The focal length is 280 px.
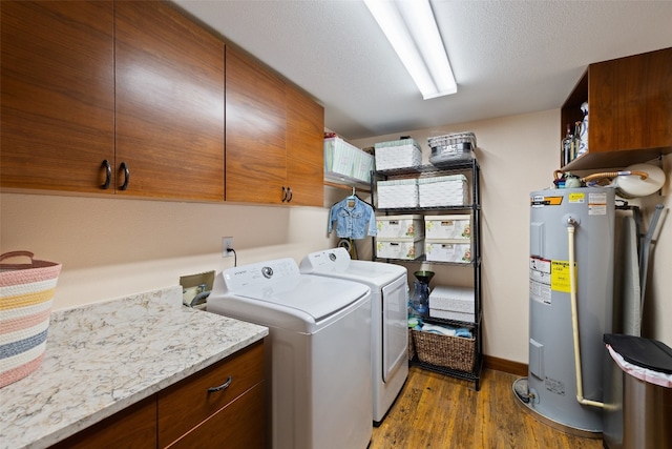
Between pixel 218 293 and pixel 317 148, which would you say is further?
pixel 317 148

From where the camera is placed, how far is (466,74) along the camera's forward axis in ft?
5.82

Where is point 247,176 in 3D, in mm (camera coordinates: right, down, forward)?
(-463, -252, 1469)

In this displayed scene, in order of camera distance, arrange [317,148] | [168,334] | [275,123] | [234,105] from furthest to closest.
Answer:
[317,148], [275,123], [234,105], [168,334]

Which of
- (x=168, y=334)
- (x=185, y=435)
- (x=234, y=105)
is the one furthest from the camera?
(x=234, y=105)

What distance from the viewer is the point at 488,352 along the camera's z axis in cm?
264

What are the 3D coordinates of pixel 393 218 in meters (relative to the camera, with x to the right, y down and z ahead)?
(0.53, -0.06, 2.62)

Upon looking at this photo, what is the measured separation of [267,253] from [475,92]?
1906 mm

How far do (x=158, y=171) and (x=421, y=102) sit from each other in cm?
190

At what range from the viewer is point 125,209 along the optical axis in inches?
50.1

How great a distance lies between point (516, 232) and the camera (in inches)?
98.7

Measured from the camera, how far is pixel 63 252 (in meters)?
1.09

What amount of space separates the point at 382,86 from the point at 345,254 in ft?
4.57

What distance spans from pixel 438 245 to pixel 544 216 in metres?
0.79

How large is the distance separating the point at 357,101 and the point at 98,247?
6.05 ft

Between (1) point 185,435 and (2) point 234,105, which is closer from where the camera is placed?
(1) point 185,435

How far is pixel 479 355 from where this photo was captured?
254 cm

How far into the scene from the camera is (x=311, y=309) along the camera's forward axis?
125 centimetres

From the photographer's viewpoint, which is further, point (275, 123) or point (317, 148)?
point (317, 148)

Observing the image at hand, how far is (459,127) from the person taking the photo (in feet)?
8.86

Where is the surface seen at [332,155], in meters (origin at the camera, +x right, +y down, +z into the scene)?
(-0.03, -0.55, 2.22)

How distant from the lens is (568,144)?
2107mm

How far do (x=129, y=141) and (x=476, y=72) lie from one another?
188cm
